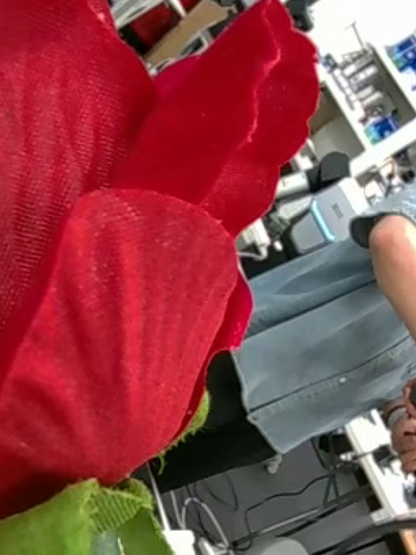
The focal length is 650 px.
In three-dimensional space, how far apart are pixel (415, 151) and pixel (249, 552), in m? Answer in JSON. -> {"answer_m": 4.8}
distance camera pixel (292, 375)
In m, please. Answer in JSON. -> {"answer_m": 1.4}
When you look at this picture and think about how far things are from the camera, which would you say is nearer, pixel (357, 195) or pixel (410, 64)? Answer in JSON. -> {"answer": "pixel (357, 195)"}
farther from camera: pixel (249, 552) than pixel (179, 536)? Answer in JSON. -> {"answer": true}
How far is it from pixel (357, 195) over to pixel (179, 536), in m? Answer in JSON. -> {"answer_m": 1.6}
